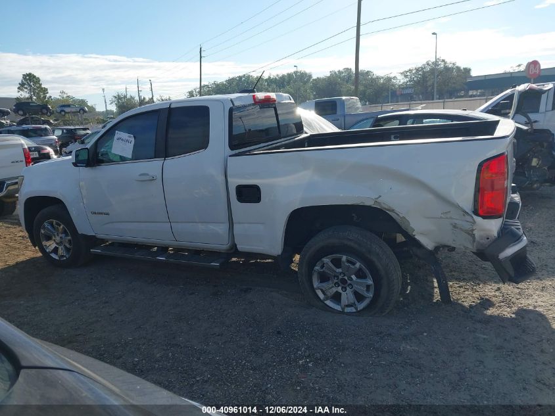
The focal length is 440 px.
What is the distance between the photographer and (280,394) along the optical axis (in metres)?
2.94

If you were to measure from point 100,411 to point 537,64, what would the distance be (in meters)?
17.3

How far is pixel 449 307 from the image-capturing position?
4.04 m

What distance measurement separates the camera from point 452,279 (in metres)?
4.70

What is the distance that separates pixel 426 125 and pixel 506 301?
6.66 feet

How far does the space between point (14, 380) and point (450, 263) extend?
15.3 feet

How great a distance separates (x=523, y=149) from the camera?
7784 mm

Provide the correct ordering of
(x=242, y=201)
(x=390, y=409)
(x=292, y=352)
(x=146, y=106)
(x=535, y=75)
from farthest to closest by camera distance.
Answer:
(x=535, y=75)
(x=146, y=106)
(x=242, y=201)
(x=292, y=352)
(x=390, y=409)

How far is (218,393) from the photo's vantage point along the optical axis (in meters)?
2.99

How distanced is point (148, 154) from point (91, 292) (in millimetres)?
1702

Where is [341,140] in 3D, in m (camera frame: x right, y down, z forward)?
(0.78, -0.82, 5.41)

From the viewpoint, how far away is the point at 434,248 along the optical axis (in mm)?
3595

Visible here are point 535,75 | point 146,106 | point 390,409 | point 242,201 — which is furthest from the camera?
point 535,75

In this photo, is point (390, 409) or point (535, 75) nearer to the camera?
point (390, 409)

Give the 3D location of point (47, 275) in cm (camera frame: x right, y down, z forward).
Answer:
(-291, 86, 560)

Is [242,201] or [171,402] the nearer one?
[171,402]

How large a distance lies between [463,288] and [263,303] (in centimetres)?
203

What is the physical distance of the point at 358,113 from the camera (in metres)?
17.1

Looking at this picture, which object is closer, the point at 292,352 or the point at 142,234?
the point at 292,352

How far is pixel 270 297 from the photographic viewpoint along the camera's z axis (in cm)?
445

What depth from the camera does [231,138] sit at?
14.5ft

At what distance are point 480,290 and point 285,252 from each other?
6.54 ft

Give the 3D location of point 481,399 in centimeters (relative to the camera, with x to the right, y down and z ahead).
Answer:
(128, 120, 278)
